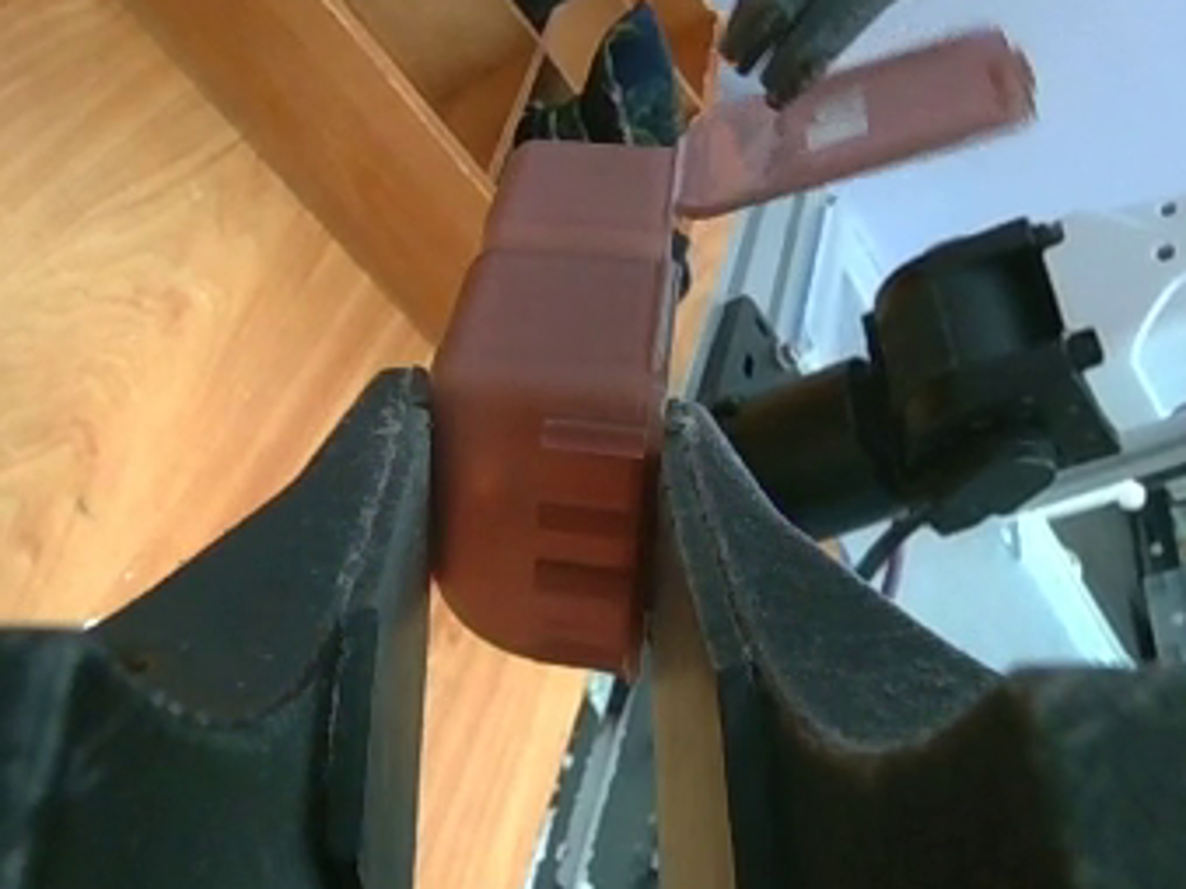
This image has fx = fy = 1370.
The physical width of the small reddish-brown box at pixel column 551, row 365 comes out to 2.1cm.
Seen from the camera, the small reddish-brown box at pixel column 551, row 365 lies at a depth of 12.8cm.
